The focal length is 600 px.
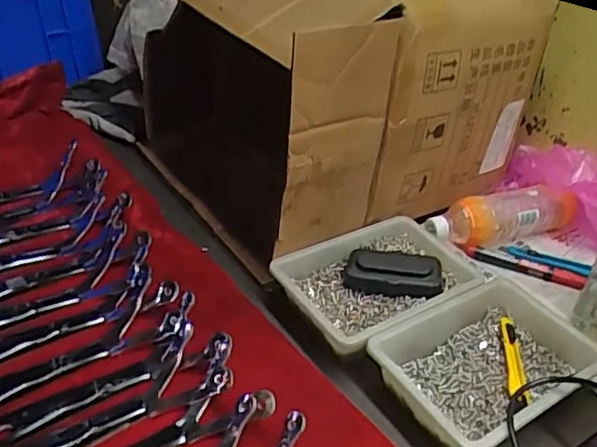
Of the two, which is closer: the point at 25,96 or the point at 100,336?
the point at 100,336

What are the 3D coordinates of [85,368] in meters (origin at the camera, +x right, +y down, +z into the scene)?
(-0.201, 0.137, 0.579)

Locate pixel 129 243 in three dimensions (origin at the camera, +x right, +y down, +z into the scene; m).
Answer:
(-0.195, 0.023, 0.705)

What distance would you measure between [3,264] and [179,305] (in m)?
0.22

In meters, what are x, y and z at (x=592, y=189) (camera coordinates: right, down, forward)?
(0.370, -0.043, 0.746)

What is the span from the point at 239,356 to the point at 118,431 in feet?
0.43

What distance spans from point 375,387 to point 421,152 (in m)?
0.28

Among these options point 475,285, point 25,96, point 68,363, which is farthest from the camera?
point 25,96

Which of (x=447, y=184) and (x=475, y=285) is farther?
(x=447, y=184)

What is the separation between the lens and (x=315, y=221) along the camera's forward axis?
0.68 m

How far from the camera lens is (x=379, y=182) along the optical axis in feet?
2.30

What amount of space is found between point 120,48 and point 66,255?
513 millimetres

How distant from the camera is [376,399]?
589 mm

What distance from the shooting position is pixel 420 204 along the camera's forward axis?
0.78 m

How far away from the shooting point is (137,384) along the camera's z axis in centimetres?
56.7

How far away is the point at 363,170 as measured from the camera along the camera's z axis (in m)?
0.68

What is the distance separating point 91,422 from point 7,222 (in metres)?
0.35

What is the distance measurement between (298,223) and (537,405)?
296 mm

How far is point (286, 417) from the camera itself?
1.725 ft

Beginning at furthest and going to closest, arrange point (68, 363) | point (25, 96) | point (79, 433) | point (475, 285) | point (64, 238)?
point (25, 96) → point (64, 238) → point (475, 285) → point (68, 363) → point (79, 433)

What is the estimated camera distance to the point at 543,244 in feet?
2.71

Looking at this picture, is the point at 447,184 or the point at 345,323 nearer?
the point at 345,323

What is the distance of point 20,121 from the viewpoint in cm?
95.7
